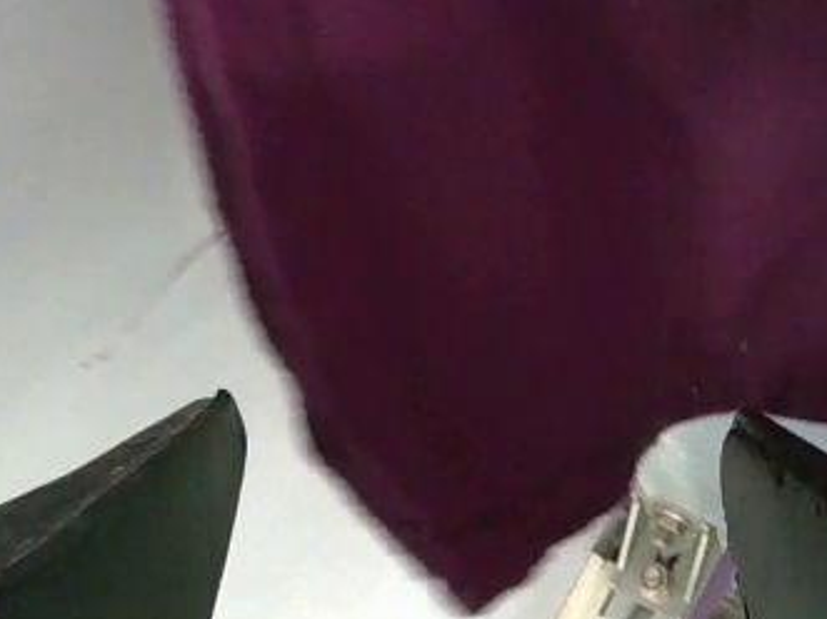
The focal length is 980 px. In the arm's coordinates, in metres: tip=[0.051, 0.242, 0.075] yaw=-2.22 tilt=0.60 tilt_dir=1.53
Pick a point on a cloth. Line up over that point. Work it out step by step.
Cloth: at (675, 51)
Going straight down, the gripper lands at: (477, 407)
Offset right in the picture: about 0.005 m
Offset up in the picture: about 0.039 m
Picture right, in the arm's axes = (cos(yaw), sin(yaw)) = (cos(-2.22), sin(-2.22)) = (-0.605, -0.797)
Picture up, in the arm's axes = (-sin(yaw), cos(yaw)) = (0.797, -0.605)
Move = offset right * picture right + offset up * picture up = 0.005 * (-0.605, -0.797) + 0.039 * (0.797, -0.605) = (0.028, -0.028) m
New position = tip + move = (0.051, 0.242) + (0.028, -0.028) = (0.079, 0.214) m
Length of the move = sqrt(0.028^2 + (-0.028)^2) = 0.040 m
Lined up before the move (within 0.02 m)? 0.040 >= 0.02, so no
